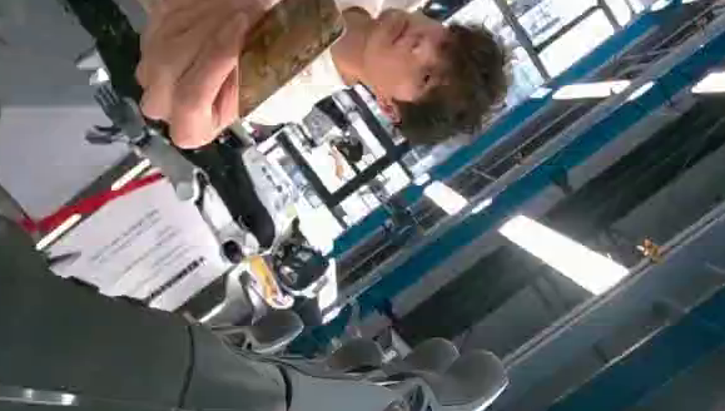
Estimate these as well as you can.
Question: How far into the scene is the spot at (226, 307), counting from the camera?
(A) 186 cm
(B) 702 cm
(C) 361 cm
(D) 1366 cm
Answer: B

Question: How far into the scene is the spot at (699, 202), counting from the camera?
(A) 230 cm
(B) 147 cm
(C) 560 cm
(D) 359 cm
Answer: D

Question: How far into the scene is the spot at (665, 303), counting from the camera?
(A) 120 cm
(B) 60 cm
(C) 30 cm
(D) 240 cm
Answer: D

Question: How far into the scene is the spot at (253, 201), counting from the camera?
(A) 392 cm
(B) 208 cm
Answer: B

Question: How far into the scene is the spot at (723, 258), counting from the camera?
(A) 122 cm
(B) 459 cm
(C) 236 cm
(D) 63 cm
Answer: C

